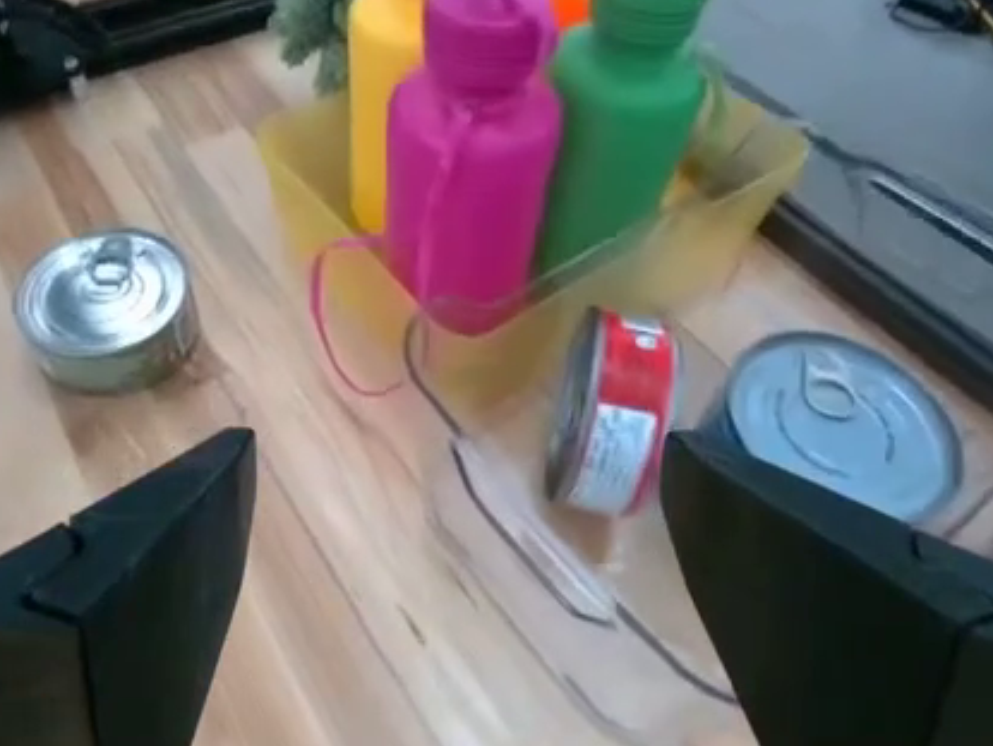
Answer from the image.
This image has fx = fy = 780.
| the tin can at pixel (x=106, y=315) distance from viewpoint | 37.5 centimeters |
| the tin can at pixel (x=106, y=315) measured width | 7.9 centimeters |
